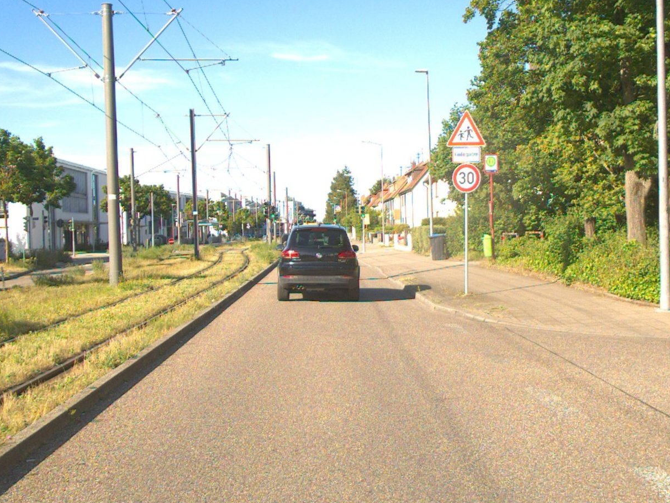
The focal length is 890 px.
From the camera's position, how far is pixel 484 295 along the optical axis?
60.7ft

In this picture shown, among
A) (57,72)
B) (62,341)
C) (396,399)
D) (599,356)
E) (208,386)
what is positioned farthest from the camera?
(57,72)

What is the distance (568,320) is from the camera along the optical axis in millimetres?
14489

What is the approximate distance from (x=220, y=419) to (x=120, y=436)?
92cm

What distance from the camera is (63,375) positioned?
9662 millimetres

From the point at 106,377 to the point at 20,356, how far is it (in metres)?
2.29

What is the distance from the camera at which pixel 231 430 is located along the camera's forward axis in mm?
7087

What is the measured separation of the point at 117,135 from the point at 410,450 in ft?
62.3

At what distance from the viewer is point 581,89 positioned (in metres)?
18.3

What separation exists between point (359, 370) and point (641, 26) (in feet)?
34.0

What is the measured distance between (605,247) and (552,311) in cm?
387

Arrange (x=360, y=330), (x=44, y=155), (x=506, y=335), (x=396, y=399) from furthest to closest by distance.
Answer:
(x=44, y=155)
(x=360, y=330)
(x=506, y=335)
(x=396, y=399)

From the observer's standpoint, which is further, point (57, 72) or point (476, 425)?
point (57, 72)

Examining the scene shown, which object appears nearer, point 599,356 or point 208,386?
point 208,386

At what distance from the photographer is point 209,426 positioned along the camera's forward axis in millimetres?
7265

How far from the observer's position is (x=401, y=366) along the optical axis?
1028 centimetres

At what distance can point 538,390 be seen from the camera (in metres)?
8.74

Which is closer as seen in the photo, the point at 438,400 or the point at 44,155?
the point at 438,400

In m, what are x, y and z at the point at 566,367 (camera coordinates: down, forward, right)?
(1.26, 10.08, 2.63)

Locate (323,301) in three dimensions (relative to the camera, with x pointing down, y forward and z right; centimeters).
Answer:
(105, 1965, -26)

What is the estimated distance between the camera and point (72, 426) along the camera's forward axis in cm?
719

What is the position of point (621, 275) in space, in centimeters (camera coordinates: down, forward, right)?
(46, 1758, 567)

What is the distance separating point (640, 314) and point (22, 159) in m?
40.6
